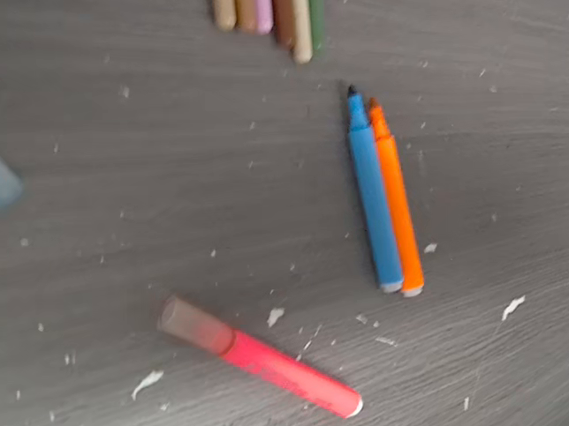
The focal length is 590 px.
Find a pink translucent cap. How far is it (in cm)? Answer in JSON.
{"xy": [184, 322], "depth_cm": 28.9}
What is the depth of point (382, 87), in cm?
39.6
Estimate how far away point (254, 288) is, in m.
0.323
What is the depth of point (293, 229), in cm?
34.1
